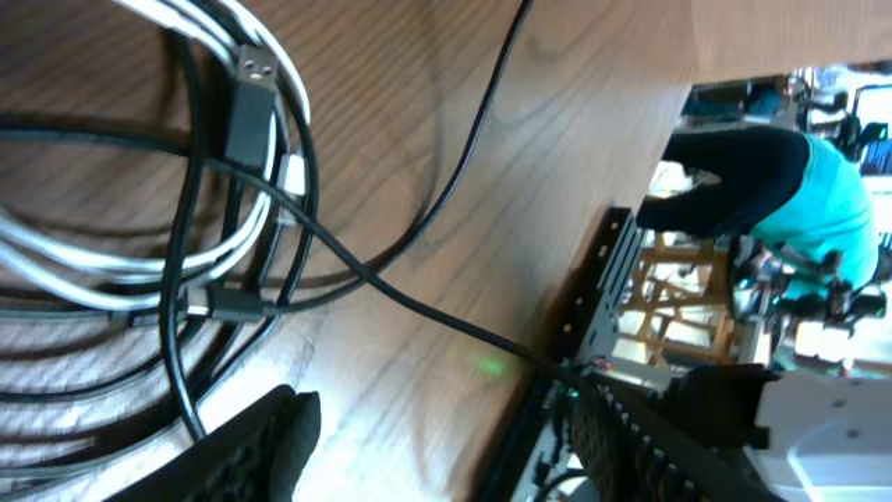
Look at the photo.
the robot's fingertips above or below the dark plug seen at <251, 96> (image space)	below
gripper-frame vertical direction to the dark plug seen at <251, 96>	up
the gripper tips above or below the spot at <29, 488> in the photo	above
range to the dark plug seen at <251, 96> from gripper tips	5 inches
